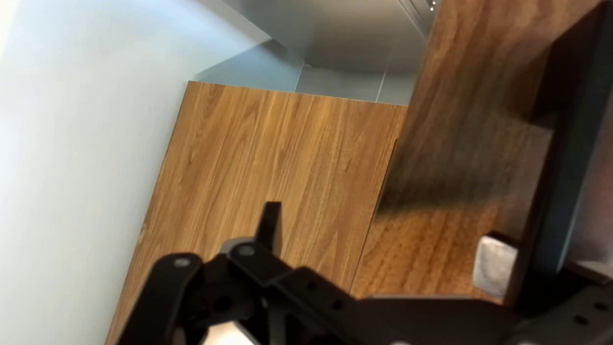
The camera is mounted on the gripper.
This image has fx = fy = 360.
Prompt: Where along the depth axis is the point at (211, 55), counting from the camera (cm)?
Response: 83.9

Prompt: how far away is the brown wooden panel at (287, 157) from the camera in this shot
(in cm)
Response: 57.2

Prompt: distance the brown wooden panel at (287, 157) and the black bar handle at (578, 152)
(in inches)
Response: 18.9

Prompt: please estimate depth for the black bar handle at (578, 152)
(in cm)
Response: 10.4

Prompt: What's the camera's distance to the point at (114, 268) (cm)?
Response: 77.1

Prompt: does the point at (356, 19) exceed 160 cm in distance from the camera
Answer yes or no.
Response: no

